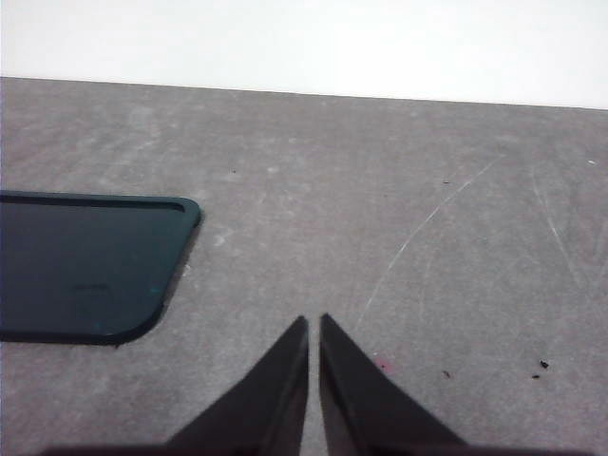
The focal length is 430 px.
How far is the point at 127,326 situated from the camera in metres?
0.263

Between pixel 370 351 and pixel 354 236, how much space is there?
12.4 centimetres

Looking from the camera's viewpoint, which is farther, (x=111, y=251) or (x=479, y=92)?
(x=479, y=92)

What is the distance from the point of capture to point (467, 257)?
35.1 centimetres

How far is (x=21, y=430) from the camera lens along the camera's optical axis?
211 mm

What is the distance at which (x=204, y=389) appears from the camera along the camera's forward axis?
23.7 cm

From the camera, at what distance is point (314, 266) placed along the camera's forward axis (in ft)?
1.089

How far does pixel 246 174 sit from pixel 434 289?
0.770 feet

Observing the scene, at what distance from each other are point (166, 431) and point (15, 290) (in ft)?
0.516

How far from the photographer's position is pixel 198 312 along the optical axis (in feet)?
0.936

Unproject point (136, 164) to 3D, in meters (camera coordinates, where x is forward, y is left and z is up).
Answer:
(0.457, 0.186, 0.066)

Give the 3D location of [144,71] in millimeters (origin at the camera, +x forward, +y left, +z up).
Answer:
(679, 263, 245)

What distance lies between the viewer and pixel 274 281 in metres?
0.314

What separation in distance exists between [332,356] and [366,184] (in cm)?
36.6

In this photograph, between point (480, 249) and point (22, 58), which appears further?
point (22, 58)

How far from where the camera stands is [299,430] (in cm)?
10.4

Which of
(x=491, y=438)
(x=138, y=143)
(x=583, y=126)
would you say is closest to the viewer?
(x=491, y=438)

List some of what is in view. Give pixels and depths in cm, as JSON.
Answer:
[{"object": "dark plate", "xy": [85, 266], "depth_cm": 31.2}]
